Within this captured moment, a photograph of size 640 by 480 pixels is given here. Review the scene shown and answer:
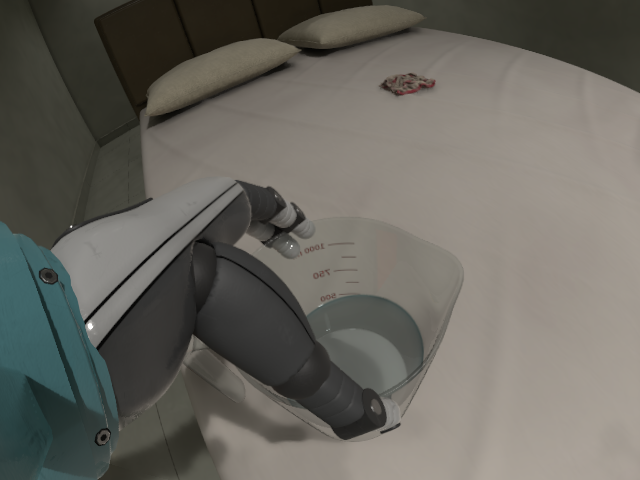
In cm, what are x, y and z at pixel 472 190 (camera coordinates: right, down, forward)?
(23.6, -7.7, 46.3)

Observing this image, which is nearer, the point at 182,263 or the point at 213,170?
the point at 182,263

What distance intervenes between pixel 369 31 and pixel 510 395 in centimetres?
139.6

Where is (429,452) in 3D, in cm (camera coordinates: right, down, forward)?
(9.9, 19.2, 24.0)

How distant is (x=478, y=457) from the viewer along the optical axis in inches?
8.74

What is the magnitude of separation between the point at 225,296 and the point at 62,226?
1863 mm

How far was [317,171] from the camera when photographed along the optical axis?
580 millimetres

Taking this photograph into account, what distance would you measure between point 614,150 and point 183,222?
76.8 cm

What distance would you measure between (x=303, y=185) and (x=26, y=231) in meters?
1.307

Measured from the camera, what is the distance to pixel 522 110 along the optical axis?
614 mm

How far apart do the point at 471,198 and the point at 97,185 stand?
240.9 cm

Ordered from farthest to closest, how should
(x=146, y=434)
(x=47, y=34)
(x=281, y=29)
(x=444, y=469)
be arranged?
(x=47, y=34) → (x=281, y=29) → (x=146, y=434) → (x=444, y=469)

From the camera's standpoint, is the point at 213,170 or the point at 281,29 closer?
the point at 213,170

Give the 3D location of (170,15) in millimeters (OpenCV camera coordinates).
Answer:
(-681, -1022, 1130)

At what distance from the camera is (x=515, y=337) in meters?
0.294

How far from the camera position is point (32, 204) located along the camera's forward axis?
3.668 ft

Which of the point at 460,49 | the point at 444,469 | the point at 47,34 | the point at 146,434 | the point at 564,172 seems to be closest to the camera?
the point at 444,469

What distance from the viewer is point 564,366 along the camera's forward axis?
255 millimetres

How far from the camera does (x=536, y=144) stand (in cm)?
51.6

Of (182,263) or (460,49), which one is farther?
(460,49)

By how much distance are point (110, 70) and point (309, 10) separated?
209.5cm

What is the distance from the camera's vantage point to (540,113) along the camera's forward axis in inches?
23.40

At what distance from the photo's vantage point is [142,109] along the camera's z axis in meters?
1.318
